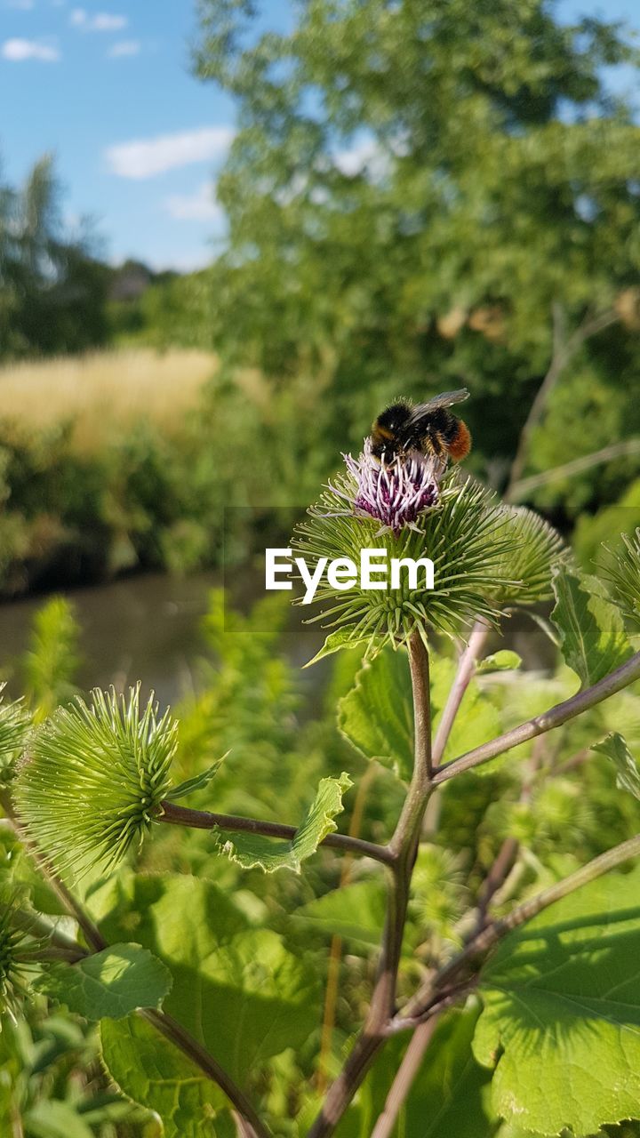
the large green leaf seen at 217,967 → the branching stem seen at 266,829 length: 0.064 meters
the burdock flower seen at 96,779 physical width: 0.031 meters
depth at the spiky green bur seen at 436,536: 0.185 meters
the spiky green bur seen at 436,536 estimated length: 0.043 meters
